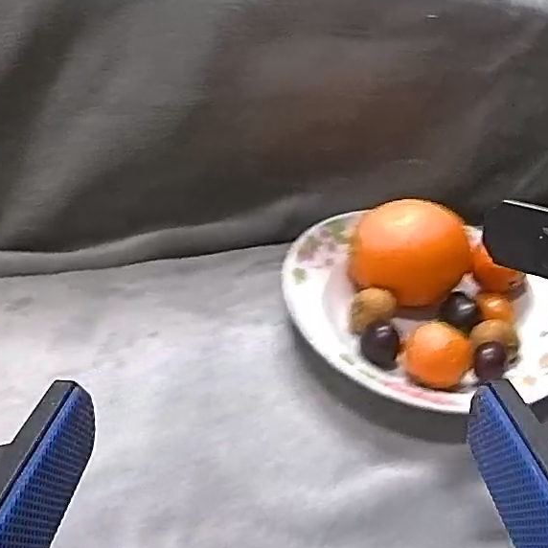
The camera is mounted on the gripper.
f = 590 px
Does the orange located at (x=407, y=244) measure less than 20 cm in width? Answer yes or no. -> Yes.
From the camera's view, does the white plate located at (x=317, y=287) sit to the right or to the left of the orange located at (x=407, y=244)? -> Left.
